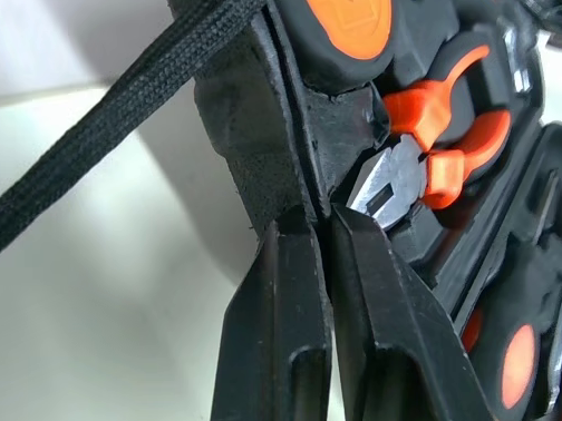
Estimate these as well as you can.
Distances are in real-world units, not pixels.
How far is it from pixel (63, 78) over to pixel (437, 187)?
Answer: 0.126 m.
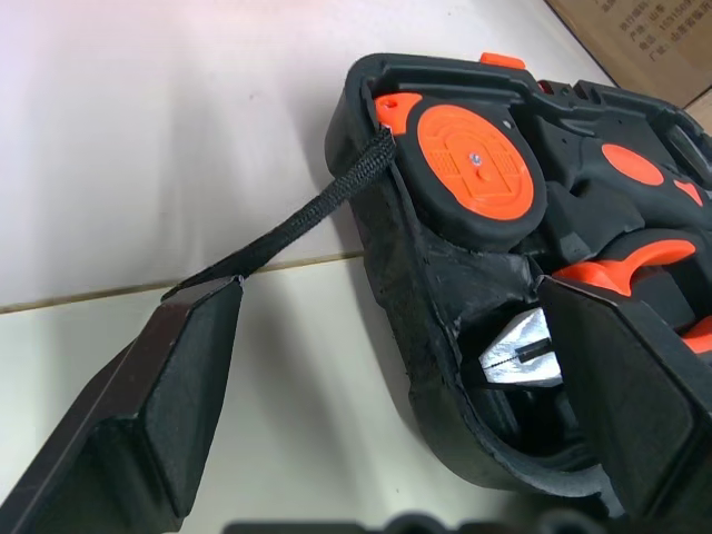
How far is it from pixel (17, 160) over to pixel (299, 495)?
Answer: 0.115 m.
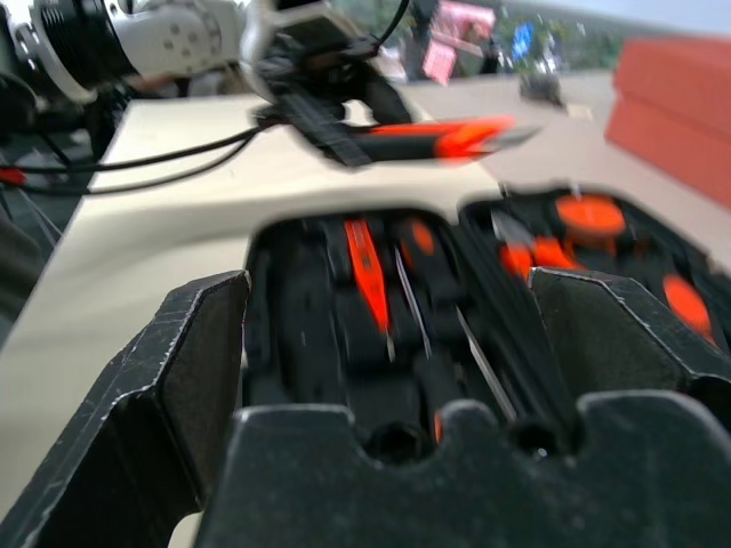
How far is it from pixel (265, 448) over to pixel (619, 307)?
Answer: 0.056 m.
